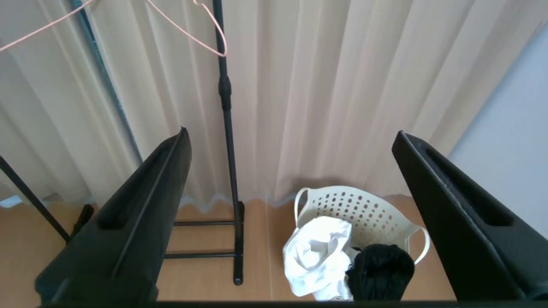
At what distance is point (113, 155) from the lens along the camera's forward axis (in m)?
1.204

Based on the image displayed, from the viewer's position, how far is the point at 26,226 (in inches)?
52.20

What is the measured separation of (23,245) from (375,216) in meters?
1.567

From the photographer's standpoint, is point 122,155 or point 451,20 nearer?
point 451,20

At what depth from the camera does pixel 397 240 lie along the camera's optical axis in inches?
42.17

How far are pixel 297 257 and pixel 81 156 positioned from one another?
3.103ft

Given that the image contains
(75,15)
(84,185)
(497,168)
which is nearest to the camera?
(75,15)

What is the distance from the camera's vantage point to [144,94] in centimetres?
98.3

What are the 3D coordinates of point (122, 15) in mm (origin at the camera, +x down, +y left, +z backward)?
(-402, 437, -804)

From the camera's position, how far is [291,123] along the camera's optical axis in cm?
110.2

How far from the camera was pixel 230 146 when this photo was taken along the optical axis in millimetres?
867

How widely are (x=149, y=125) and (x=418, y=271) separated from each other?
129.9cm

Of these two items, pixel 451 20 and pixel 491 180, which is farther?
pixel 491 180

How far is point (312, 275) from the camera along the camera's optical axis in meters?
0.883

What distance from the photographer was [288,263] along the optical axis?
0.924 metres

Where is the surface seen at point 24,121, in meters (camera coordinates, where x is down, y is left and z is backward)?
(-0.124, 0.926, -1.028)

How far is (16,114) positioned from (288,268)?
1.117 metres

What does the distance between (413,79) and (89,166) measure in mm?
1330

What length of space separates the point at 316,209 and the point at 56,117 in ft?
3.385

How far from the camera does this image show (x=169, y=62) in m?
0.880

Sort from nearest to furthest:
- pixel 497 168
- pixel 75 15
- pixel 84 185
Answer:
1. pixel 75 15
2. pixel 497 168
3. pixel 84 185

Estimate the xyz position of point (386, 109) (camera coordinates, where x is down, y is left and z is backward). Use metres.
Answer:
(-0.175, -0.436, -1.078)

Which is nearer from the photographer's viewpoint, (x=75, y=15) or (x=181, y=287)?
(x=75, y=15)
